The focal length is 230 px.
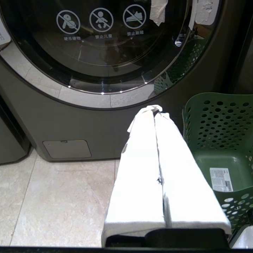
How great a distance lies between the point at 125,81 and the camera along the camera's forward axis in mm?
643

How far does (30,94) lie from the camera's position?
655 millimetres

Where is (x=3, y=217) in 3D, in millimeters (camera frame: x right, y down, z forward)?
(-426, 312, 794)

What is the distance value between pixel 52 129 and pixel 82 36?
1.125ft

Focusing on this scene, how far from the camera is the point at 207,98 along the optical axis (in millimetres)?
695

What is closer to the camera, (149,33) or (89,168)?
(149,33)

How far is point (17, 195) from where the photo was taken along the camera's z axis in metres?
0.842

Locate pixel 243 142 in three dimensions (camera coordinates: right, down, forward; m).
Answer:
(0.419, 0.056, 0.808)

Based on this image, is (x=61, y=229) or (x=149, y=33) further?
(x=61, y=229)

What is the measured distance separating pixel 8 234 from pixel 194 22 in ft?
2.741

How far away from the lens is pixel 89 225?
0.751m

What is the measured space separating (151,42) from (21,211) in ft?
2.299

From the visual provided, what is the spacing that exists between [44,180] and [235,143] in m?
0.725

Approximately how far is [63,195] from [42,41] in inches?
20.97

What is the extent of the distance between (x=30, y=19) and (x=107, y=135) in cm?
41.5

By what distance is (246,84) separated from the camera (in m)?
0.663

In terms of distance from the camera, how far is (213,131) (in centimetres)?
79.8

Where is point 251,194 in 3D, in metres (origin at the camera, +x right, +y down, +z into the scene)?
(0.284, 0.154, 0.511)

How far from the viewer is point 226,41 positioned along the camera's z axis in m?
0.581

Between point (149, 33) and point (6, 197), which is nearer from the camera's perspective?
point (149, 33)

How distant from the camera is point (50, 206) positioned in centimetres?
80.6
